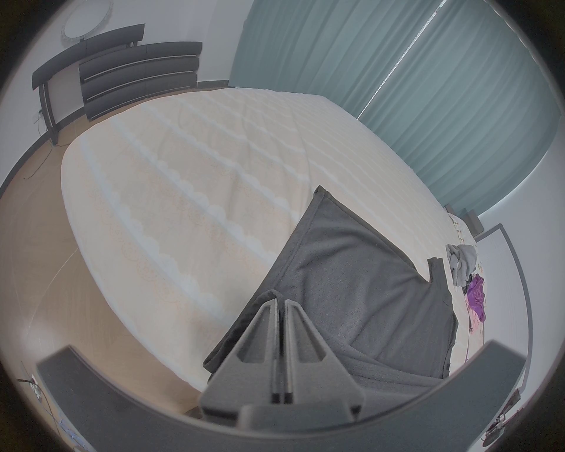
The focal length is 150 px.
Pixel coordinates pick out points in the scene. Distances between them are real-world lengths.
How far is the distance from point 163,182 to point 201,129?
0.491 ft

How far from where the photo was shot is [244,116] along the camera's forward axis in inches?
12.44

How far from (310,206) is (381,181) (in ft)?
1.193

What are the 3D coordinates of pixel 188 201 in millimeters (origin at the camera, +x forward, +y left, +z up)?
(163, 111, 29)

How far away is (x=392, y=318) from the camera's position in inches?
7.19

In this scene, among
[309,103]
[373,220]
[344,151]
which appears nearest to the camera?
[373,220]

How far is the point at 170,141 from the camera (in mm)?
197

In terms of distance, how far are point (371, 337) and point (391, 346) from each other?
51 millimetres

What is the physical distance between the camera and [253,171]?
228mm

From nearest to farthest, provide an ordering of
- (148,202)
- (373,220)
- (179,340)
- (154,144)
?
(179,340), (148,202), (154,144), (373,220)

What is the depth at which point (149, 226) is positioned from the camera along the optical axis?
131 millimetres

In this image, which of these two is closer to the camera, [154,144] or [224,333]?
[224,333]

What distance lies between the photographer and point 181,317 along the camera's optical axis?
0.353 ft

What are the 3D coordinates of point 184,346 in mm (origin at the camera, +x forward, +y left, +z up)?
(95, 84, -104)

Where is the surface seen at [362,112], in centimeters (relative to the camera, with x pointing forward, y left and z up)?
(114.3, -76.2, 107.9)

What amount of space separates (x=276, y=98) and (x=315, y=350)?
690 millimetres

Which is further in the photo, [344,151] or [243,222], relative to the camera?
[344,151]

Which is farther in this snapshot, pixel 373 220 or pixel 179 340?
pixel 373 220

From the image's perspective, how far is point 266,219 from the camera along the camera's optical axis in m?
0.195

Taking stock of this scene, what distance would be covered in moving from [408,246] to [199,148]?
1.615 feet

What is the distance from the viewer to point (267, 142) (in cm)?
28.7

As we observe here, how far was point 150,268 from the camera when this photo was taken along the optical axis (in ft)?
0.377

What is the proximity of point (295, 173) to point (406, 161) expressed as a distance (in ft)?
5.246
